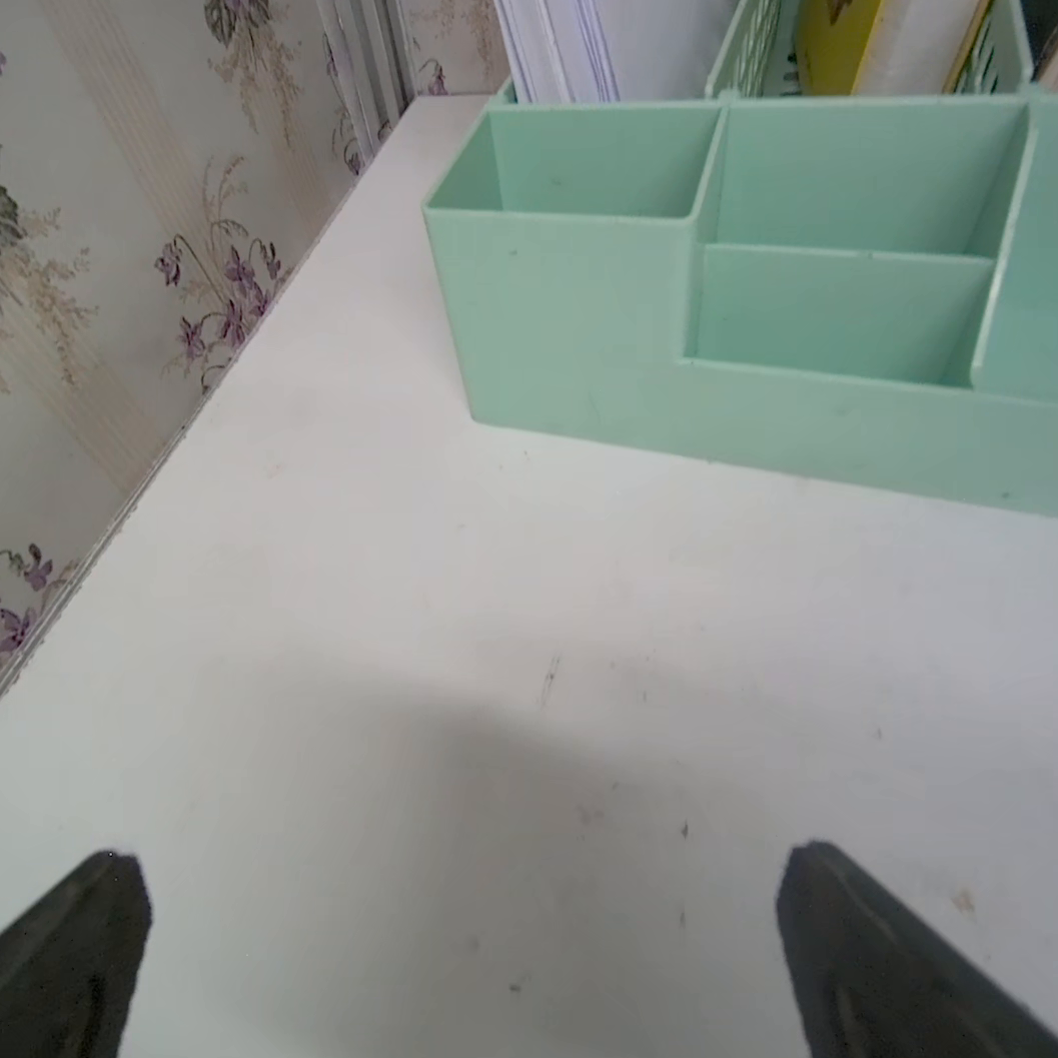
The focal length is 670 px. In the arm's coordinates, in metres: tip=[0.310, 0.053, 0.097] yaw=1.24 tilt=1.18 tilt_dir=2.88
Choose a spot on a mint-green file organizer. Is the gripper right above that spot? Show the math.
Mint-green file organizer: at (868, 320)
Going straight down, the gripper lands at: (536, 973)
Offset right in the image ~ 0.119 m
Offset up in the image ~ 0.151 m
Image right, in the arm's axes = (cos(yaw), sin(yaw)) = (cos(1.24), sin(1.24)) = (0.325, 0.946)
Image up, in the arm's axes = (-sin(yaw), cos(yaw)) = (-0.946, 0.325)
Move = offset right * image right + offset up * image up = 0.119 * (0.325, 0.946) + 0.151 * (-0.946, 0.325) = (-0.104, 0.162) m
New position = tip + move = (0.310, 0.053) + (-0.104, 0.162) = (0.206, 0.215) m
Distance to move = sqrt((-0.104)**2 + 0.162**2) = 0.193 m
Lined up (within 0.02 m)? 0.193 >= 0.02, so no
